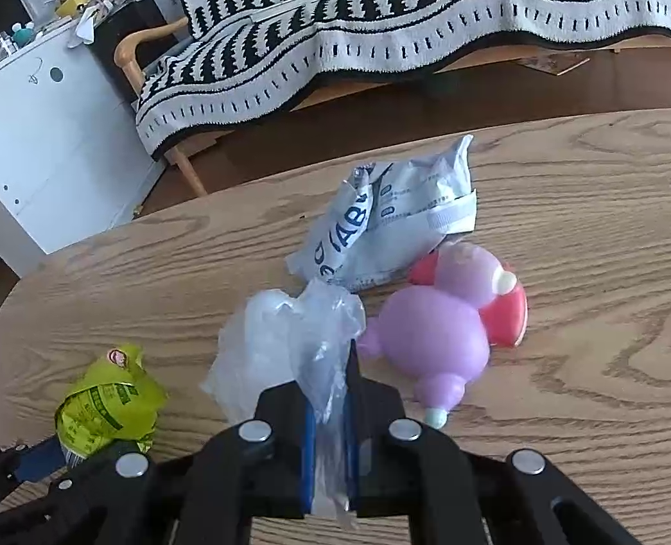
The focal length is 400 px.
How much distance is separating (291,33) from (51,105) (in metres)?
1.004

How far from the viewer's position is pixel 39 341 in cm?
33.2

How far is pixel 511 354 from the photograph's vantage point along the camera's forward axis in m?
0.167

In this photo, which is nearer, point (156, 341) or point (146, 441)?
point (146, 441)

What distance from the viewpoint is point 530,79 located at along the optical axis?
1171mm

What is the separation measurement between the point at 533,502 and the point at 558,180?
8.87 inches

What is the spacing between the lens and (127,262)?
0.356 meters

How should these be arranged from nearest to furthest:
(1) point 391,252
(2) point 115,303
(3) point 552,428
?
(3) point 552,428 → (1) point 391,252 → (2) point 115,303

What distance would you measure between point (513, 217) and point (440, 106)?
3.809 ft

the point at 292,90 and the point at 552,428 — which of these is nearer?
the point at 552,428

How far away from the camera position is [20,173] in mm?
971

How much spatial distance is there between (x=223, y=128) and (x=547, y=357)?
1.001 metres

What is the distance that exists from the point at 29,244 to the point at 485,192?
4.517 ft

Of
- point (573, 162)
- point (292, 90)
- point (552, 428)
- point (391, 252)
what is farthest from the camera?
point (292, 90)

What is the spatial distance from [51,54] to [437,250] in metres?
1.673

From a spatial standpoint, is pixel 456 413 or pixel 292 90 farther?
pixel 292 90

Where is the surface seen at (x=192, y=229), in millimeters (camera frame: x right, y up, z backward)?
(-132, 39, -345)

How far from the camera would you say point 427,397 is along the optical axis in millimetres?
146

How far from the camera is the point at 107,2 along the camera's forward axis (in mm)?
1100

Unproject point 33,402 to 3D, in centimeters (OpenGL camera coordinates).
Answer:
(-27.6, -12.3, -27.0)

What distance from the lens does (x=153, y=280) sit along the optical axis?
1.036 feet

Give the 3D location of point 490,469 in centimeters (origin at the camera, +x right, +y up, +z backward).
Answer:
(3.2, -4.1, -7.0)

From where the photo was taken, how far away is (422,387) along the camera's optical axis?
14.9 centimetres
